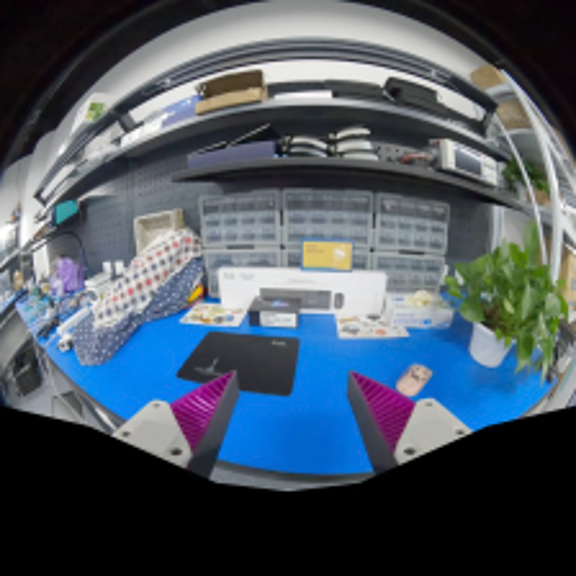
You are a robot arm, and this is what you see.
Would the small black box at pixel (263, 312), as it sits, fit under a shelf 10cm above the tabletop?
Yes

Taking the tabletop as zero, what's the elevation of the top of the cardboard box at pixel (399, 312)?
Approximately 7.1cm

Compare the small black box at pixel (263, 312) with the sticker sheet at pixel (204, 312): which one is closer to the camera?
The small black box

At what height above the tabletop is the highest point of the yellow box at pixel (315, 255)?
Approximately 22.8cm

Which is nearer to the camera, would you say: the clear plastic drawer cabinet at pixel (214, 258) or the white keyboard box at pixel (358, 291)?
The white keyboard box

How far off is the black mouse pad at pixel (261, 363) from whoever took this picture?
Approximately 48.9cm

